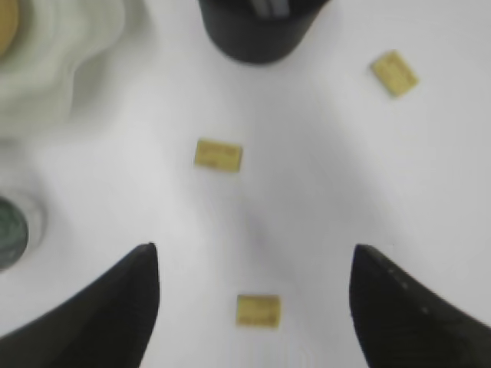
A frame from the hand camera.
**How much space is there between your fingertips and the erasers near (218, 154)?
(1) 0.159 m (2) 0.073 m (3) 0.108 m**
1

